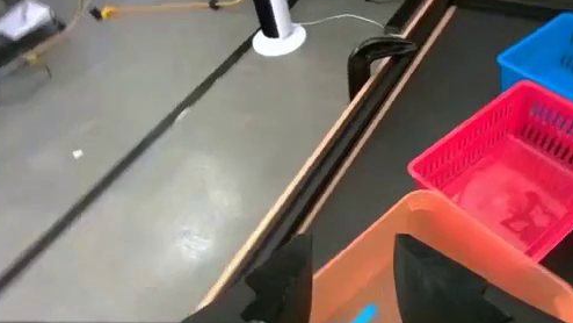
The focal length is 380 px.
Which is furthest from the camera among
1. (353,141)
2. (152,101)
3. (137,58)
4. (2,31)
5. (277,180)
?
(2,31)

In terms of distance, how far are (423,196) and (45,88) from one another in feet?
7.70

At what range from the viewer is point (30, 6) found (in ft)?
8.41

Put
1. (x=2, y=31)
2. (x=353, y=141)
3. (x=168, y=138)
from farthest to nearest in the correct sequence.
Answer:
(x=2, y=31) > (x=168, y=138) > (x=353, y=141)

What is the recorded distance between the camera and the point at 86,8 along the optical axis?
8.729 feet

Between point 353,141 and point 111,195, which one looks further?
point 111,195

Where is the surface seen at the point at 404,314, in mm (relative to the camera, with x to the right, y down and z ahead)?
(30, 39, 91)

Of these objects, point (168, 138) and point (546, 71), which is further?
point (168, 138)

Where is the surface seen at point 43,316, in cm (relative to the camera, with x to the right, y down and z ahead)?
(-78.5, 50.4, 125.8)

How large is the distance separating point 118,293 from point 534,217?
4.183ft

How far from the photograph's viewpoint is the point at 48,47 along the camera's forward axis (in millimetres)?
2408

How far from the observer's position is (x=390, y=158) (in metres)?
0.37

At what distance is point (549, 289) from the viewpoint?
20.9 centimetres

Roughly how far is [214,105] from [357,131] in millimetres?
1457

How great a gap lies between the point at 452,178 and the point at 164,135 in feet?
5.06

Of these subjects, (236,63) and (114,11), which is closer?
(236,63)

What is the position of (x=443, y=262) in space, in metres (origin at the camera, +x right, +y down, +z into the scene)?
(0.036, 0.023, 0.081)

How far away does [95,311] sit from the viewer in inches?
48.27

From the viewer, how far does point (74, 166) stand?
169.7cm

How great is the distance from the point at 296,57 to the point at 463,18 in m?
1.43

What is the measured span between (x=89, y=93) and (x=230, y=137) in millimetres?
896

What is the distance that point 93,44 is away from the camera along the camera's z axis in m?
2.33

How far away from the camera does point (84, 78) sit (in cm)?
212.5
